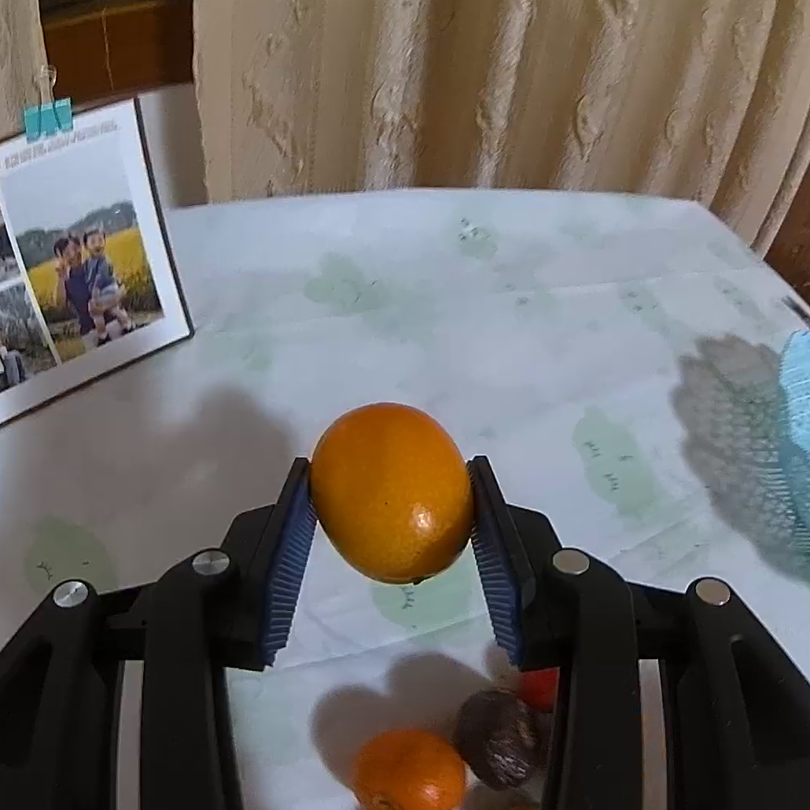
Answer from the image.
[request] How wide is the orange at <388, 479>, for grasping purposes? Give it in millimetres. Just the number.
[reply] 35
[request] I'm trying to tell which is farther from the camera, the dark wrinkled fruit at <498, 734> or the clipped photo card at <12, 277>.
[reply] clipped photo card
